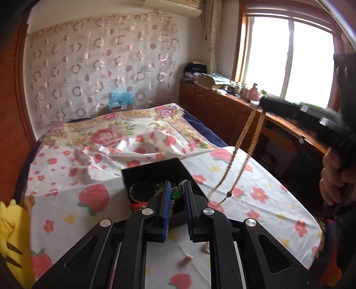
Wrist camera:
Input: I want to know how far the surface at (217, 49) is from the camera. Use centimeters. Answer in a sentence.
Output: The surface at (217, 49) appears at a camera distance of 164.4 centimeters.
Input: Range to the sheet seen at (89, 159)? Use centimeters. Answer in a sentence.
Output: The sheet seen at (89, 159) appears at a camera distance of 65.3 centimeters.
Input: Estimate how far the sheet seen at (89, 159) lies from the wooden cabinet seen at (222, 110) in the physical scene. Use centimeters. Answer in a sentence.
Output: Taking depth into account, the wooden cabinet seen at (222, 110) and the sheet seen at (89, 159) are 143.5 centimeters apart.
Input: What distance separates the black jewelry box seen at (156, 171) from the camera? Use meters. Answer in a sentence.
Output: Measured from the camera, the black jewelry box seen at (156, 171) is 0.292 meters away.
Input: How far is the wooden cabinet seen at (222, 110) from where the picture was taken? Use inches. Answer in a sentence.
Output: In this image, the depth of the wooden cabinet seen at (222, 110) is roughly 59.3 inches.
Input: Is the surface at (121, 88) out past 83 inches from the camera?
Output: No.
